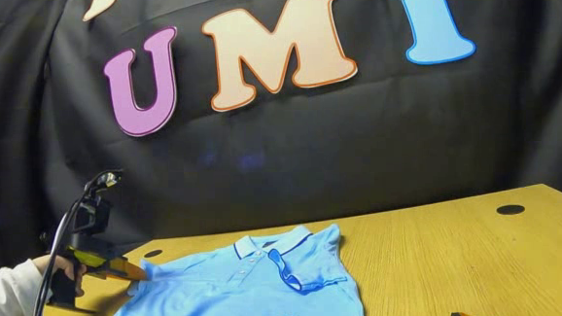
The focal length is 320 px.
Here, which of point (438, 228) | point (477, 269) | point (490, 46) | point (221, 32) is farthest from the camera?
point (221, 32)

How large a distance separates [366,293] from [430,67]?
555 millimetres

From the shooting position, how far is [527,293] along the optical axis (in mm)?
206

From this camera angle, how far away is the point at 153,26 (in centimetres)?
80.0

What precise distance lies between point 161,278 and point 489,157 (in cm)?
75.3

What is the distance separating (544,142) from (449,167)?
10.16 inches

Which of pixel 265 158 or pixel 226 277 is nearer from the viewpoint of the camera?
pixel 226 277

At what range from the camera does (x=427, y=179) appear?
2.095 feet

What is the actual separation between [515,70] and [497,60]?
0.05m

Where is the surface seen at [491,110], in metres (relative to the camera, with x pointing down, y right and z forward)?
(-0.136, 0.459, 0.575)

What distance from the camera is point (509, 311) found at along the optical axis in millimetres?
193

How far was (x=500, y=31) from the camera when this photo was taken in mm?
547

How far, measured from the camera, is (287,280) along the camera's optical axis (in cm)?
41.0

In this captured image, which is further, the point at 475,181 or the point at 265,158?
the point at 265,158

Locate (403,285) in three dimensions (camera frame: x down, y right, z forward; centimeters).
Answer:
(17.0, 13.7, 31.6)

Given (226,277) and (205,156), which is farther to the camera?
(205,156)

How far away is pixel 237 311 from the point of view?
1.174ft

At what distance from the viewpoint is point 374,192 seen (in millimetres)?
681

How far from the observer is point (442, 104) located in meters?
0.61

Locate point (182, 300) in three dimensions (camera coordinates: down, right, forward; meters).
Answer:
(0.231, -0.164, 0.409)

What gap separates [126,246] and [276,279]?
0.70 metres

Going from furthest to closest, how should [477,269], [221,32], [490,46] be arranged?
1. [221,32]
2. [490,46]
3. [477,269]

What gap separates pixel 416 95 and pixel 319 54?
0.822ft
